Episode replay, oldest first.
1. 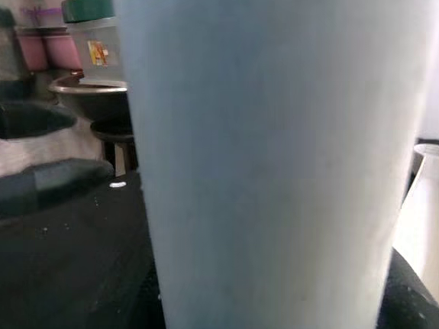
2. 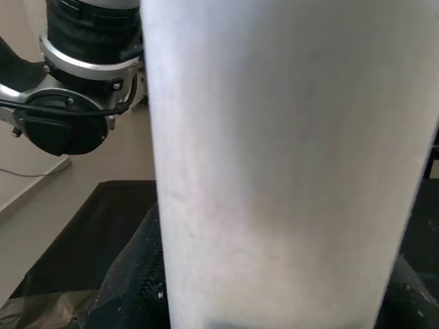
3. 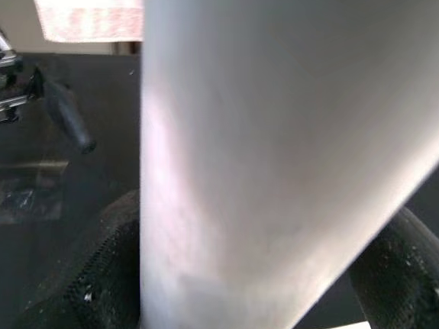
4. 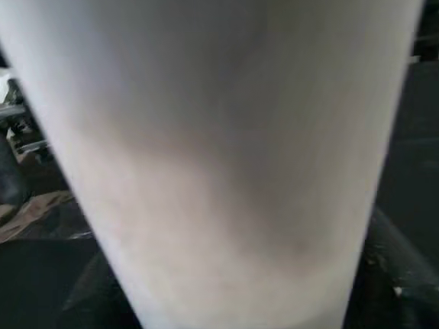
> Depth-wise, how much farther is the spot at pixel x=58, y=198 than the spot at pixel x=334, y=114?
Around 24.3 centimeters deeper.
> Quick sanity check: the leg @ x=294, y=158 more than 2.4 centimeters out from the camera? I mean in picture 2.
yes
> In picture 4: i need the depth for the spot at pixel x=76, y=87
Roughly 4.0 centimeters from the viewpoint.
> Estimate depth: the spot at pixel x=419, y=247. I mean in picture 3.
It's about 6.2 centimeters away.
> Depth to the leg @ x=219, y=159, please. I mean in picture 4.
The depth is 4.5 centimeters.
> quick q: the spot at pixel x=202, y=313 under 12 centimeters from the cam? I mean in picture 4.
yes
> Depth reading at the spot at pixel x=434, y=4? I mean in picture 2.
About 3.9 centimeters from the camera.
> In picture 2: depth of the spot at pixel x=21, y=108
Somewhere near 26.1 centimeters.
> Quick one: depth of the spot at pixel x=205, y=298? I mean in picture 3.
About 5.8 centimeters from the camera.
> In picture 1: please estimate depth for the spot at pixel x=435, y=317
Close to 6.0 centimeters.
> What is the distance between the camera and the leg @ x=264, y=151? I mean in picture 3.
It's roughly 4.7 centimeters from the lens.
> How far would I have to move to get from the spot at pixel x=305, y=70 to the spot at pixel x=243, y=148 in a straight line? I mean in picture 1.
The distance is about 1.5 centimeters.
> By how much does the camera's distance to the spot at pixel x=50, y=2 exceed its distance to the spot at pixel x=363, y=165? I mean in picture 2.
Something like 18.1 centimeters.
